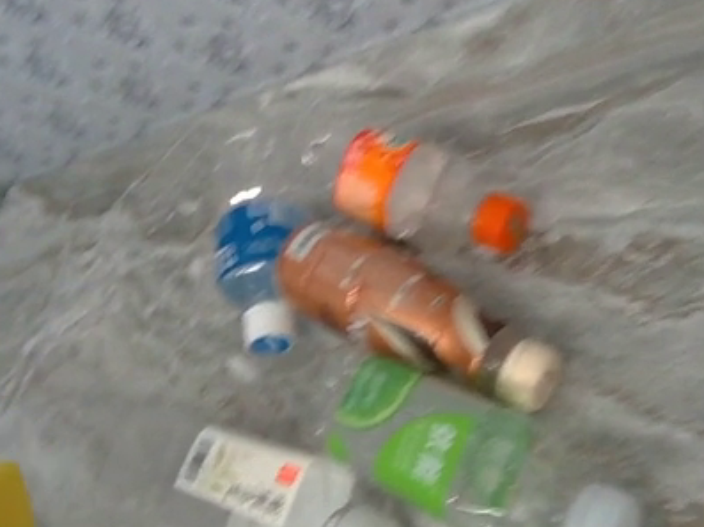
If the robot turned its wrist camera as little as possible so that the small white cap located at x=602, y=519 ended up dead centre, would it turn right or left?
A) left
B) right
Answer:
B
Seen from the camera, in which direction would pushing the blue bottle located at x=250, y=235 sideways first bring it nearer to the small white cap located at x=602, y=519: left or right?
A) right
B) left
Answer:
A
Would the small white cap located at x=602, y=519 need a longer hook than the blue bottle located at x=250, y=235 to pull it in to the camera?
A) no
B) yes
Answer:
A
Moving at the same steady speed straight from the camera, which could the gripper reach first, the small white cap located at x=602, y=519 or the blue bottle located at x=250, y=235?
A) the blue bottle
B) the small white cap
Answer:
B
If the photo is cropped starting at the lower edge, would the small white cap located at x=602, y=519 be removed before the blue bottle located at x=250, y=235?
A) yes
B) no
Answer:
A
